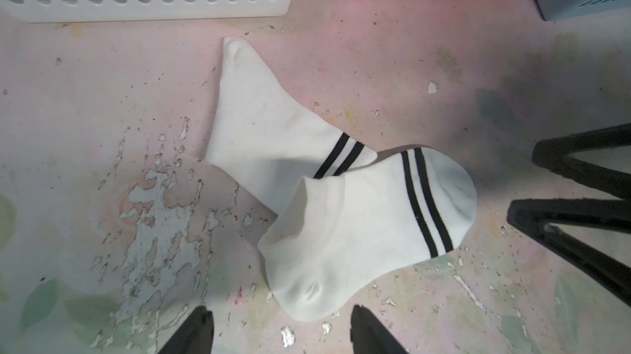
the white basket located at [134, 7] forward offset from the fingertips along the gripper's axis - 13.0 centimeters
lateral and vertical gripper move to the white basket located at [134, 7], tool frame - 10.1 centimeters left / 10.9 centimeters up
